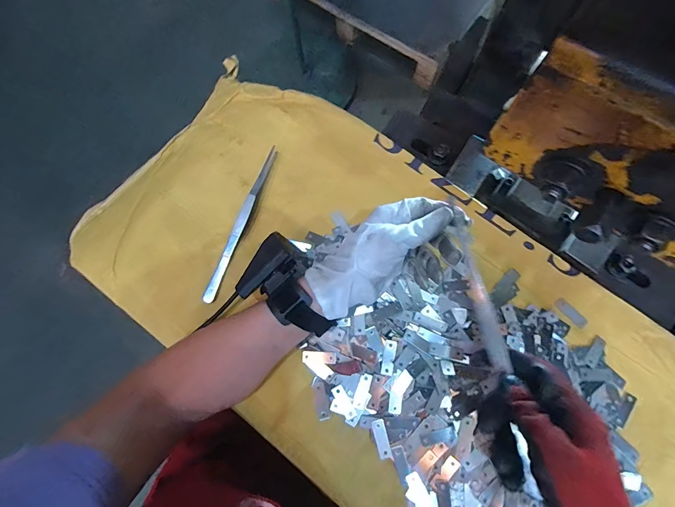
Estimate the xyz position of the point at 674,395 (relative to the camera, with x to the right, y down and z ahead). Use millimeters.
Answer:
(338, 142, 338)

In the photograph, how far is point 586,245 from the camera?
361mm

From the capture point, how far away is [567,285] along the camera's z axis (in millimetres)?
370

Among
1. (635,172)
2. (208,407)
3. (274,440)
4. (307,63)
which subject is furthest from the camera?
(307,63)

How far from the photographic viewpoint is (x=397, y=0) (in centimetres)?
106.7

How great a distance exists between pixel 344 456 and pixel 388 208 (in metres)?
0.24

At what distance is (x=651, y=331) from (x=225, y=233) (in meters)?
0.47

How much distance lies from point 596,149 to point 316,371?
0.29 metres

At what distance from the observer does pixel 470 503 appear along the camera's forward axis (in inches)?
12.65

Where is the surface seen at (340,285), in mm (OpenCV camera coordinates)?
(2, 27, 290)

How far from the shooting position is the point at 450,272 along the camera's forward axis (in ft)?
1.24

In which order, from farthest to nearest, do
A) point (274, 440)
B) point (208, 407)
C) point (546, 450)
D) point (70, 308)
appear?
point (70, 308)
point (274, 440)
point (208, 407)
point (546, 450)

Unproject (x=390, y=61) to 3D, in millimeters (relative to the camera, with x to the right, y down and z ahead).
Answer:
(184, -663, 1164)

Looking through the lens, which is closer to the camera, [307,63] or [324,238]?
[324,238]

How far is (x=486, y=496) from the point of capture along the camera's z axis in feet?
1.06

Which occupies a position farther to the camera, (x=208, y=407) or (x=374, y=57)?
(x=374, y=57)

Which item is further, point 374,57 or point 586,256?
point 374,57

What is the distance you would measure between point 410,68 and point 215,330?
1164mm

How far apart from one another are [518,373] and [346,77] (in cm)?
116.3

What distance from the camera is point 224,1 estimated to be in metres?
1.39

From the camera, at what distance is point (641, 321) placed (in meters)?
0.35

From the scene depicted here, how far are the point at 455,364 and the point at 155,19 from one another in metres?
1.47

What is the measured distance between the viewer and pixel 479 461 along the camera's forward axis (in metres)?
0.32
